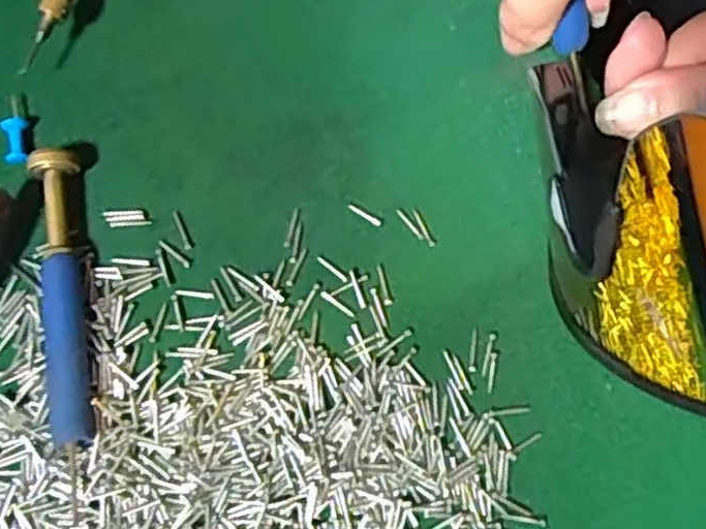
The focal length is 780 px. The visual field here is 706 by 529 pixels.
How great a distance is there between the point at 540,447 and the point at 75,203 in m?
0.156

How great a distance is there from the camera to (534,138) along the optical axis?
0.242m

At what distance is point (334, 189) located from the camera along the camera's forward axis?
24.0cm

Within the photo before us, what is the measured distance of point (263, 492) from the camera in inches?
8.70

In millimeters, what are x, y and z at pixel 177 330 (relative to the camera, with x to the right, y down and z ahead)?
(-52, 20, 231)

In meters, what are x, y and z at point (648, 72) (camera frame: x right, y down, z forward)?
(0.087, -0.056, 0.231)

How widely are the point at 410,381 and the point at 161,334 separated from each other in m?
0.075

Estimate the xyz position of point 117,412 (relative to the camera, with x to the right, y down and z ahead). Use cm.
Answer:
(-6.8, 4.3, 22.4)

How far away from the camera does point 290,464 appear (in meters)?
0.223

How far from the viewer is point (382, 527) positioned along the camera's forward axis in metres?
0.220

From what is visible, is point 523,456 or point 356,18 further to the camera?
point 356,18

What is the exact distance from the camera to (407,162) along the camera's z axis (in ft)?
0.792

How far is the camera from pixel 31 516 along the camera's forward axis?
221 mm

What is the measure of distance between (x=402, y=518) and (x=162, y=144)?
134mm

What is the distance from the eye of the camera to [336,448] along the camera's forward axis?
22.2 centimetres

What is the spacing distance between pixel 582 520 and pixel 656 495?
0.074 ft

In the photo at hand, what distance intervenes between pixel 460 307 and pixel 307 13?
106 mm

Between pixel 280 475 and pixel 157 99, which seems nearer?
pixel 280 475

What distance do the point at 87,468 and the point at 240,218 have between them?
85 millimetres

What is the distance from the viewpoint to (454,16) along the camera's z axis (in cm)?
24.7
